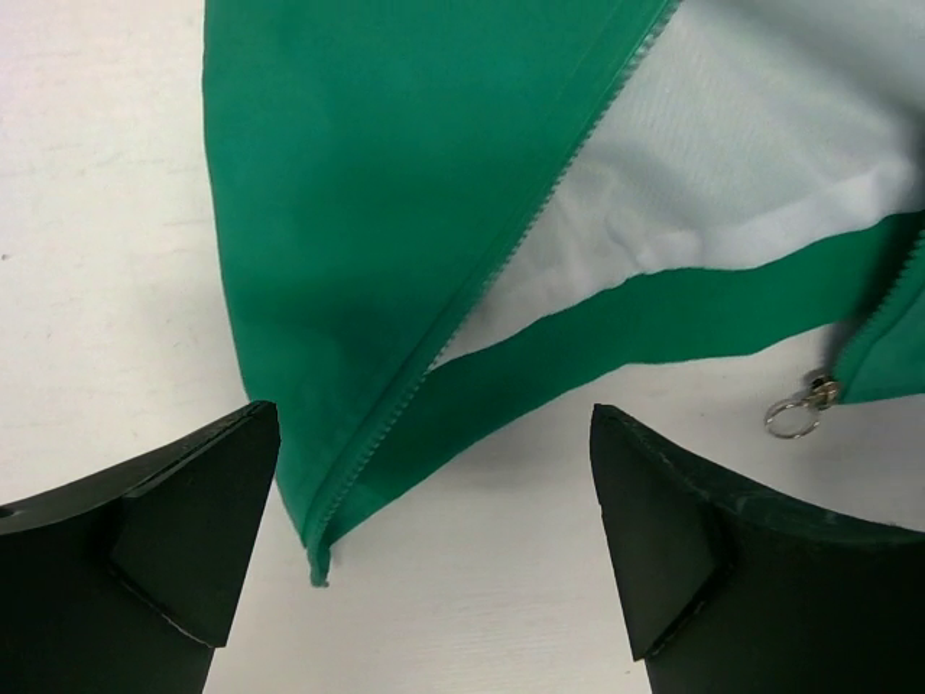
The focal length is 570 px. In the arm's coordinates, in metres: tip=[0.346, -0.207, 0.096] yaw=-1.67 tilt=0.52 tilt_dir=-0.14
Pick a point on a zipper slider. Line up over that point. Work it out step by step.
Zipper slider: pixel (782, 425)
Going straight down, the gripper lands at: (433, 354)
Error right in the picture ≈ 0.150 m
Error up in the picture ≈ -0.047 m
Picture right, in the arm's axes = (cos(yaw), sin(yaw)) = (cos(-1.67), sin(-1.67)) = (-0.099, -0.995)
Picture up, in the arm's axes = (-sin(yaw), cos(yaw)) = (0.995, -0.099)
Move = error right × picture right + error up × picture up = 0.150 × (-0.099, -0.995) + (-0.047) × (0.995, -0.099) = (-0.062, -0.145) m
Target = tip + move = (0.346, -0.207) + (-0.062, -0.145) = (0.284, -0.352) m
Distance to move = √((-0.062)² + (-0.145)²) = 0.158 m
Lined up before the move (within 0.02 m)? 0.158 ≥ 0.02, so no
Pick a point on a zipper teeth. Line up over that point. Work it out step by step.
Zipper teeth: pixel (640, 49)
Going straight down, the gripper lands at: (433, 354)
Error right in the picture ≈ 0.063 m
Error up in the picture ≈ 0.094 m
Picture right, in the arm's axes = (cos(yaw), sin(yaw)) = (cos(-1.67), sin(-1.67)) = (-0.099, -0.995)
Picture up, in the arm's axes = (-sin(yaw), cos(yaw)) = (0.995, -0.099)
Move = error right × picture right + error up × picture up = 0.063 × (-0.099, -0.995) + 0.094 × (0.995, -0.099) = (0.087, -0.072) m
Target = tip + move = (0.346, -0.207) + (0.087, -0.072) = (0.433, -0.279) m
Distance to move = √(0.087² + (-0.072)²) = 0.113 m
Lined up before the move (within 0.02 m)? 0.113 ≥ 0.02, so no
